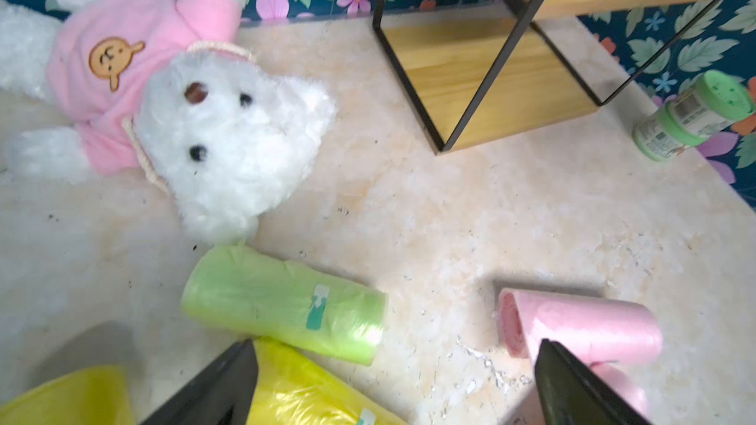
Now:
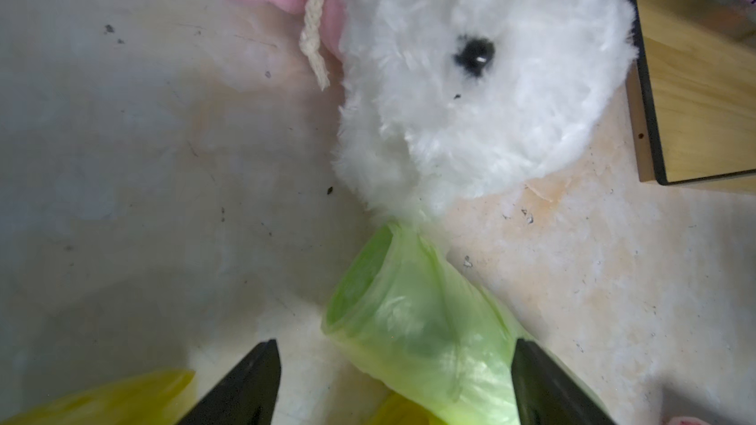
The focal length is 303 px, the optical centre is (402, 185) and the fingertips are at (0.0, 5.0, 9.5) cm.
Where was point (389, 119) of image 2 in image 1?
[185, 195]
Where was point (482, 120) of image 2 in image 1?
[215, 176]
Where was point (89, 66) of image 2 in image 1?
[43, 238]
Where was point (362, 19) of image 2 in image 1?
[153, 159]
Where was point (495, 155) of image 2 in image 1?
[233, 187]
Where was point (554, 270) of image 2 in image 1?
[373, 236]
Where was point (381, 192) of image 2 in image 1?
[215, 233]
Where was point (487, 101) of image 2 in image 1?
[209, 168]
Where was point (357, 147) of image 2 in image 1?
[189, 216]
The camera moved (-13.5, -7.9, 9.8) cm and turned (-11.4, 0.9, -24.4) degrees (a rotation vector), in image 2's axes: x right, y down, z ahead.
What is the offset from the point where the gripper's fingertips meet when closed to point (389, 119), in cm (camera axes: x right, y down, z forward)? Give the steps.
Same point in image 1: (185, 195)
Lens distortion: small
Without the rotation = (185, 195) rotated by (11.4, -0.9, 24.4) degrees = (197, 38)
Disparity in x = 197 − 389 = -192 px
Pixels from centre = 197 − 402 = -205 px
Depth = (focal length × move right − pixels from centre × move ahead) / disparity = (303 × (-13.5) − (-205) × 9.8) / (-192) = (-4090.5 − (-2009)) / (-192) = -2081.5 / (-192) = 10.8 cm
Right of the camera ≈ -0.5 cm
Down from the camera ≈ -2.2 cm
Offset = (right, down, depth) − fingertips = (-0.5, -2.2, 10.8) − (0.0, 5.0, 9.5) = (-0.5, -7.2, 1.3) cm
Would the fingertips close on that exact spot? no
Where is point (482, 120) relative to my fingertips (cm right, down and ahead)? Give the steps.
Same point in image 1: (215, 176)
Lens distortion: small
Without the rotation = (215, 176) rotated by (11.4, -0.9, 24.4) degrees = (233, 32)
Disparity in x = 233 − 482 = -249 px
Pixels from centre = 233 − 402 = -169 px
Depth = (focal length × move right − pixels from centre × move ahead) / disparity = (303 × (-13.5) − (-169) × 9.8) / (-249) = (-4090.5 − (-1656.2)) / (-249) = -2434.3 / (-249) = 9.8 cm
Right of the camera = (x − centre x) × depth / focal length = (482 − 402) × 9.8 / 303 = 2.6 cm
Down from the camera = (y − centre y) × depth / focal length = (120 − 185) × 9.8 / 303 = -2.1 cm
Offset = (right, down, depth) − fingertips = (2.6, -2.1, 9.8) − (0.0, 5.0, 9.5) = (2.6, -7.1, 0.3) cm
Would the fingertips close on that exact spot? no
